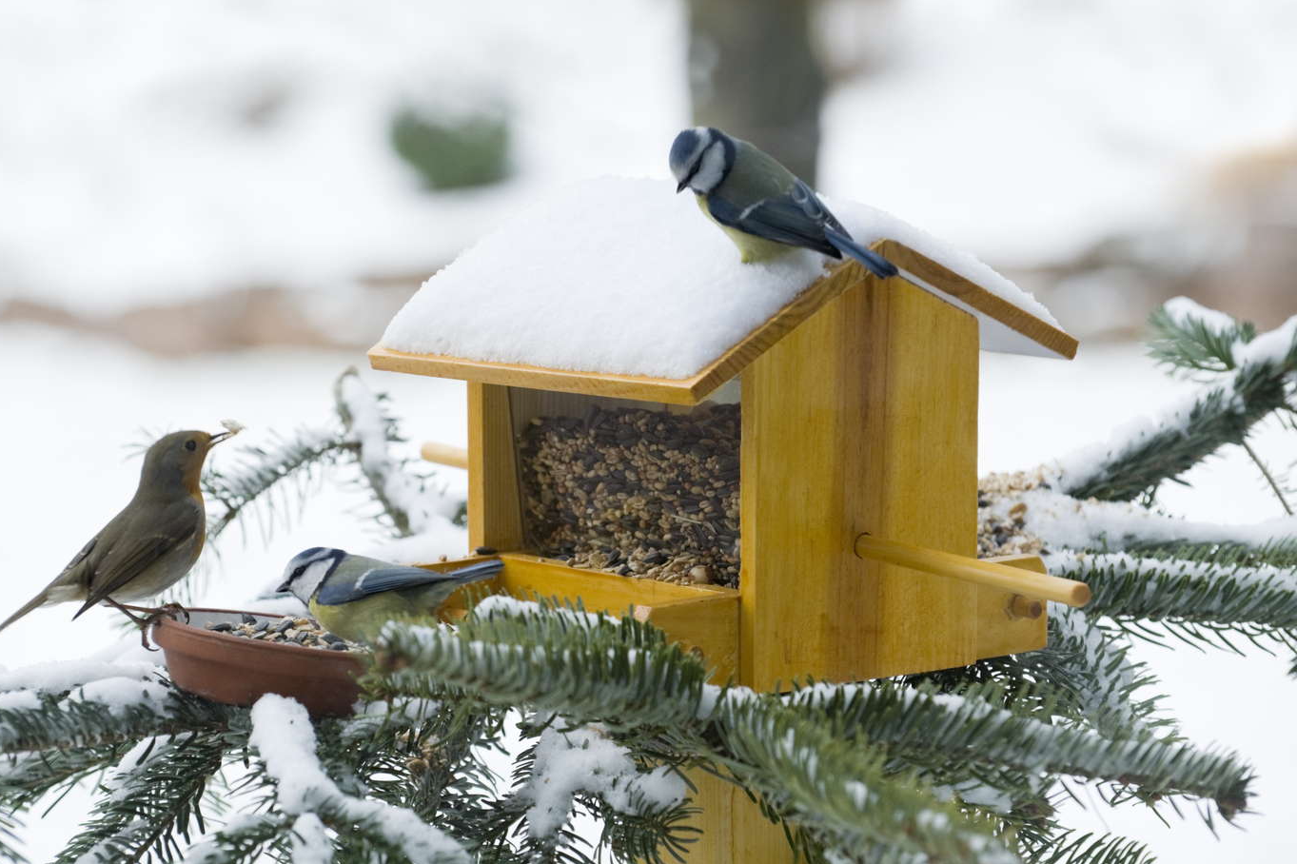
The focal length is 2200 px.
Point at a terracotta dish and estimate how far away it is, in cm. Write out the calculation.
Position in the image: (254, 665)
Edges: (151, 635), (360, 691)
Size in the image = sqrt((360 - 151)**2 + (691 - 635)**2) = 216 px
Real size ~ 8.7 cm
Depth = focal length * real size / size in the image = 2200 * 8.7 / 216 = 88.6 cm
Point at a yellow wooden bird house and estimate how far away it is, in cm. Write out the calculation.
Position in the image: (779, 442)
Edges: (414, 303), (1078, 589)
Size in the image = sqrt((1078 - 414)**2 + (589 - 303)**2) = 723 px
Real size ~ 32.1 cm
Depth = focal length * real size / size in the image = 2200 * 32.1 / 723 = 97.7 cm
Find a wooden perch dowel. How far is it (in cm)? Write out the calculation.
Position in the image: (972, 569)
Edges: (853, 544), (1090, 597)
Size in the image = sqrt((1090 - 853)**2 + (597 - 544)**2) = 243 px
Real size ~ 10.0 cm
Depth = focal length * real size / size in the image = 2200 * 10.0 / 243 = 90.5 cm
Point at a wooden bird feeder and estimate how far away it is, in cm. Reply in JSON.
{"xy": [802, 540], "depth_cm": 94.9}
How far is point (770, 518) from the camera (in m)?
0.94
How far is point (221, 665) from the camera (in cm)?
89.2
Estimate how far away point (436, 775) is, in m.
0.94
